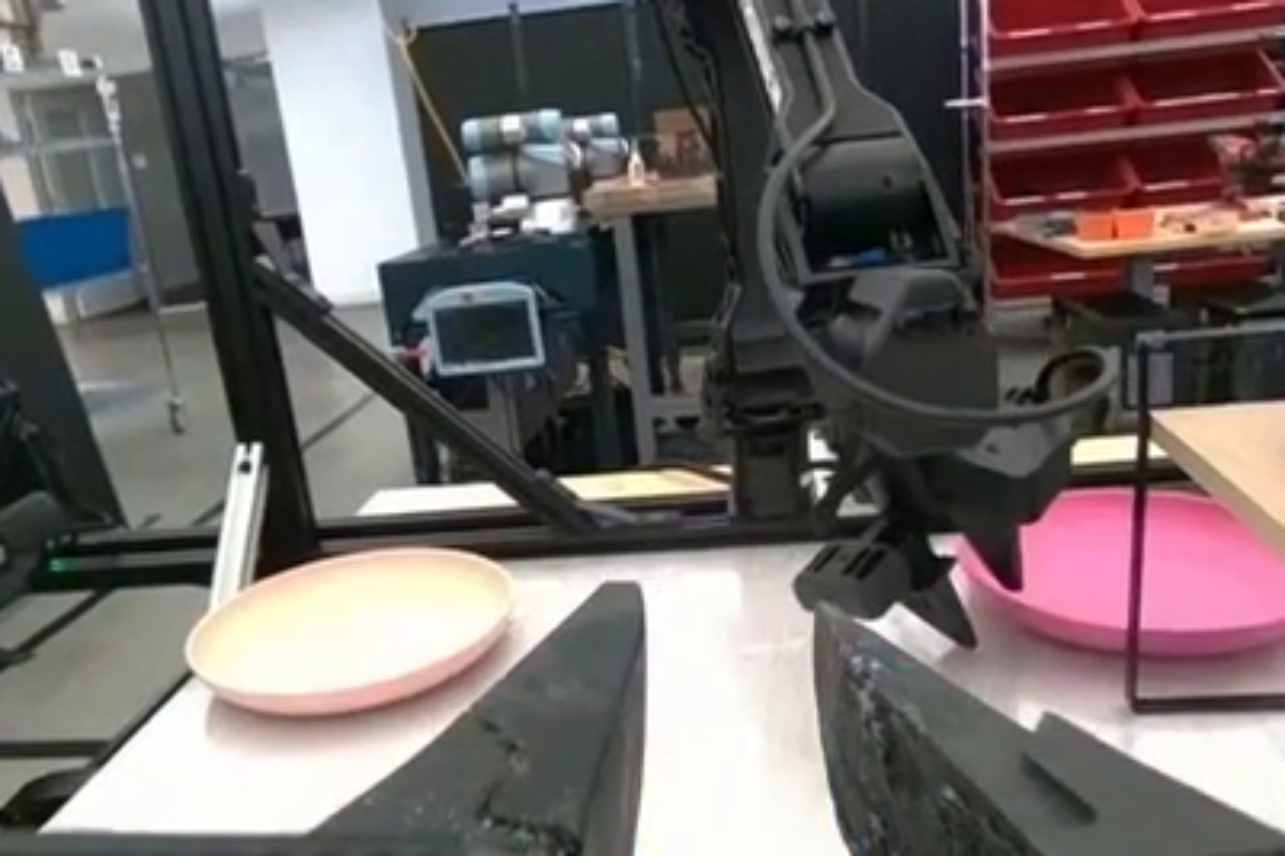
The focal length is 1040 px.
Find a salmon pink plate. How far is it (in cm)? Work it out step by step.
Pixel: (357, 629)
Endpoints: (187, 661), (509, 607)
Size in the image = √((509 − 187)² + (661 − 607)²) = 326 px
Actual size ≈ 18.2 cm
Depth = focal length × actual size / size in the image = 1040 × 18.2 / 326 = 58.1 cm
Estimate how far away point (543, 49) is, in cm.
365.5
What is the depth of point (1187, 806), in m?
0.061
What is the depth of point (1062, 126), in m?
3.478
